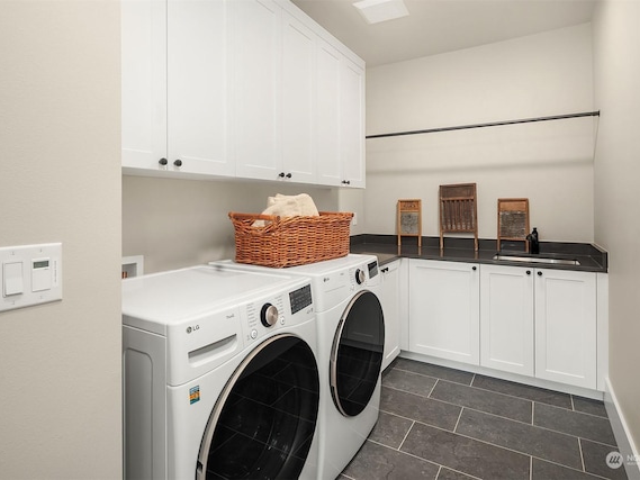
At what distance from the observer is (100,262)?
0.85 meters

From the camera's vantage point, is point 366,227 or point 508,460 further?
point 366,227

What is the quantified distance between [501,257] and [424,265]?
66cm

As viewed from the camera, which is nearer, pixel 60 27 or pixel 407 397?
pixel 60 27

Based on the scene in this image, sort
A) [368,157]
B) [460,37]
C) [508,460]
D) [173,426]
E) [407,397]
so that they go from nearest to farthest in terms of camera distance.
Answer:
[173,426], [508,460], [407,397], [460,37], [368,157]

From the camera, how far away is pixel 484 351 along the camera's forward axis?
259 centimetres

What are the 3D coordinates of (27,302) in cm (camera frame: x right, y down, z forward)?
(-56, 12, 73)

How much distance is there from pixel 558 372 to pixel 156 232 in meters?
2.53

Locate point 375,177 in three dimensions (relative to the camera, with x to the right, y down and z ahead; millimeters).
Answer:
(540, -614, 3618)

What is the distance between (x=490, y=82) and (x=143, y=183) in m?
2.82

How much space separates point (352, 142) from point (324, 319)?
1.60 meters

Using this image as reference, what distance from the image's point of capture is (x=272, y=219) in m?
1.72

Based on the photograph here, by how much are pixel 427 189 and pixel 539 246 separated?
102 cm

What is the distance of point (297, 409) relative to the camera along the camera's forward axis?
4.39ft

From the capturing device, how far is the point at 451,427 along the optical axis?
2024 millimetres

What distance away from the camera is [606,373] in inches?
86.5

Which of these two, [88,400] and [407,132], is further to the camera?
[407,132]

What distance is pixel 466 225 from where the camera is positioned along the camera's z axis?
124 inches

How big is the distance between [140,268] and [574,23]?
3341mm

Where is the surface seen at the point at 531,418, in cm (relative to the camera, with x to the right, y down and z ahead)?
(121, 103, 210)

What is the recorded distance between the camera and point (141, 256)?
5.49 ft

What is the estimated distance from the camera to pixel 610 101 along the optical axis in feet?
6.62

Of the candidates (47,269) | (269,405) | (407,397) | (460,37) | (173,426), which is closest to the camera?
(47,269)
